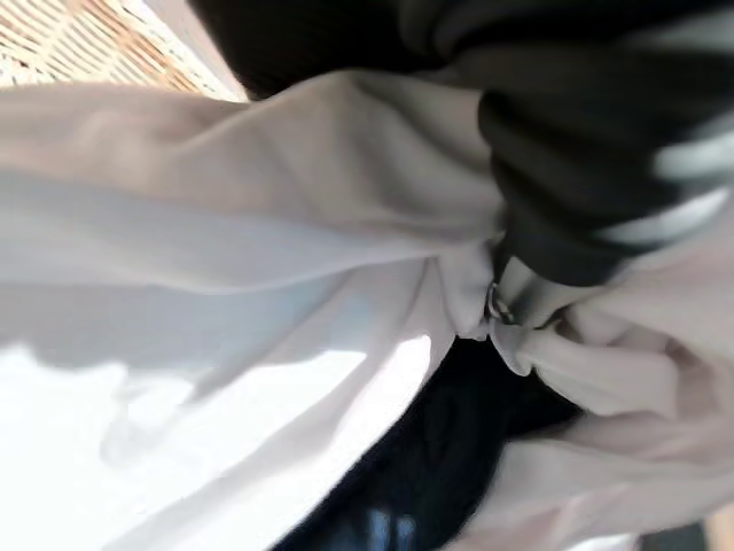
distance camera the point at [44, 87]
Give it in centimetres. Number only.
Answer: 8
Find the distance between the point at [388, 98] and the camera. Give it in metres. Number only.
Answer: 0.08
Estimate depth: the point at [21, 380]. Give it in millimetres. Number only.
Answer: 79
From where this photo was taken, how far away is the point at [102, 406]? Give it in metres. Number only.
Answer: 0.08
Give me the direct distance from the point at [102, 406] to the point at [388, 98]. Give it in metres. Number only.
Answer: 0.09
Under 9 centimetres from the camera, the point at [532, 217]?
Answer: yes
